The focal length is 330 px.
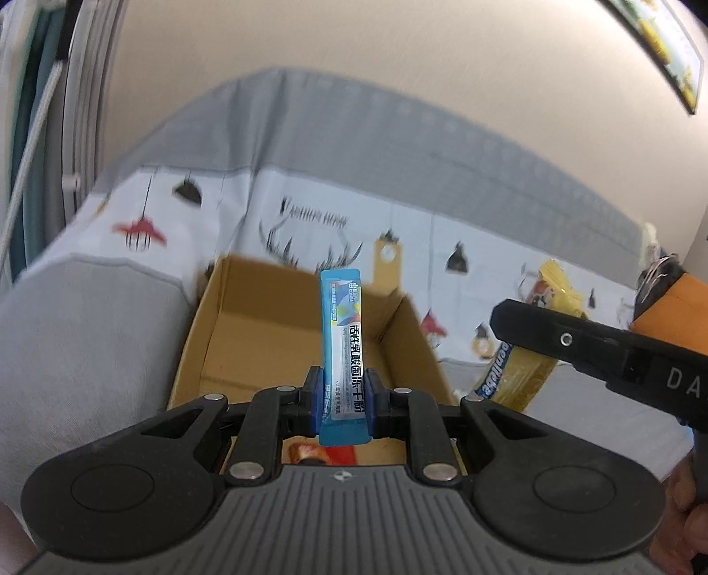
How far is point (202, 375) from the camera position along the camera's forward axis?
37.3 centimetres

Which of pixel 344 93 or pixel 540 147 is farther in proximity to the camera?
pixel 540 147

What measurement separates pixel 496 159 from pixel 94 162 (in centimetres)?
109.2

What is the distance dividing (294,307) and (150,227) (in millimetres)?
238

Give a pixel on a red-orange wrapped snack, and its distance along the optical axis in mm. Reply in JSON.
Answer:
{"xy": [309, 452], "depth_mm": 335}

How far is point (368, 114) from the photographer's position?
0.619 meters

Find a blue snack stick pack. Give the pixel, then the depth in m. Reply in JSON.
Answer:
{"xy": [344, 335], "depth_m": 0.161}

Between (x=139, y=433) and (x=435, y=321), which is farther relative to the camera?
(x=435, y=321)

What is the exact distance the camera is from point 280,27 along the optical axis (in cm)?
60.1

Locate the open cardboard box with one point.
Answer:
(199, 327)

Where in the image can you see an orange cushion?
(672, 301)

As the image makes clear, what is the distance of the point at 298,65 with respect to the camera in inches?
26.11

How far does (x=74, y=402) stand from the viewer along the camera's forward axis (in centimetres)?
16.8

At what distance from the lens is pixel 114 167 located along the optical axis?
49.4 cm

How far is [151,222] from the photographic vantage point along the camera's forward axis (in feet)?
1.217

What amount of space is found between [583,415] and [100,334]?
85.2 cm

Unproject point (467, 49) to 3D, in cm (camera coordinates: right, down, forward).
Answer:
(33.1, -67.9, 66.3)

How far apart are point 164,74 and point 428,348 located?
908mm

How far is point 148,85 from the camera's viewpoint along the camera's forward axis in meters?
0.628

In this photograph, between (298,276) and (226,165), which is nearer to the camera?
(298,276)

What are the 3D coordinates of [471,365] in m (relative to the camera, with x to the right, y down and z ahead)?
(0.249, 0.136, 0.614)
